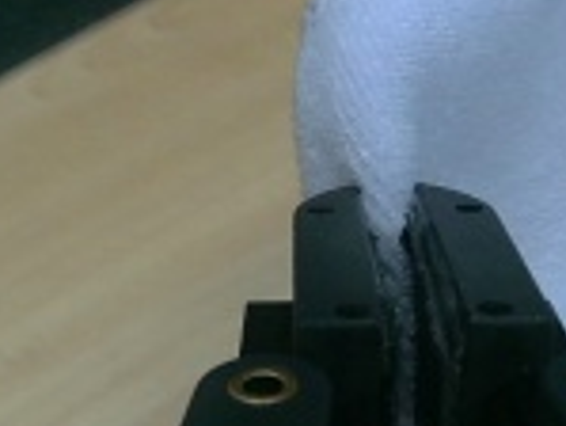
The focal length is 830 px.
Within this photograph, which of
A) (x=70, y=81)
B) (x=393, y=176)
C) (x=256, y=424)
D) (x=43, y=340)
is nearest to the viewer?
(x=256, y=424)

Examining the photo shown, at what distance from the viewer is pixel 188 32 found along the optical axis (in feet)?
0.990

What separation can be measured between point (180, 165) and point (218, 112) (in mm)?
24

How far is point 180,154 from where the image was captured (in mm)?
270

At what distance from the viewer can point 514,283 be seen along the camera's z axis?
8.5 cm

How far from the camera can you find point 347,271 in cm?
9.3

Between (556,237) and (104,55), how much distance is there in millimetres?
202

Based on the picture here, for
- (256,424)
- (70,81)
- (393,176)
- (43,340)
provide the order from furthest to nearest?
(70,81) → (43,340) → (393,176) → (256,424)

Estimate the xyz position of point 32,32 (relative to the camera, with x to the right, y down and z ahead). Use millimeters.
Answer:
(-383, -276, 1309)

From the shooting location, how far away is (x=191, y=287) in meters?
0.240

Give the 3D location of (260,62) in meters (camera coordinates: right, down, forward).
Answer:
(-0.007, -0.051, 0.288)

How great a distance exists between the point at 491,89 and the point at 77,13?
1276 millimetres

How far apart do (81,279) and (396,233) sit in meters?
0.153

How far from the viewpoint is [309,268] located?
0.310 ft

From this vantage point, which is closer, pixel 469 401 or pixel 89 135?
pixel 469 401

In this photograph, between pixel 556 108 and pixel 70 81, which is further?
pixel 70 81

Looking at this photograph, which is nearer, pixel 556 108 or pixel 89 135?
pixel 556 108

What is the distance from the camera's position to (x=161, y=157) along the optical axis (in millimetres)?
269

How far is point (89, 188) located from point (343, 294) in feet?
0.628

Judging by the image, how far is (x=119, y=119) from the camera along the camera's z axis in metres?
0.282

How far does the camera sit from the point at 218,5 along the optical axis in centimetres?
30.8

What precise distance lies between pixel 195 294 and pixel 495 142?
0.408 feet

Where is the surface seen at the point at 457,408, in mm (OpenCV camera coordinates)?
(18, 20, 81)
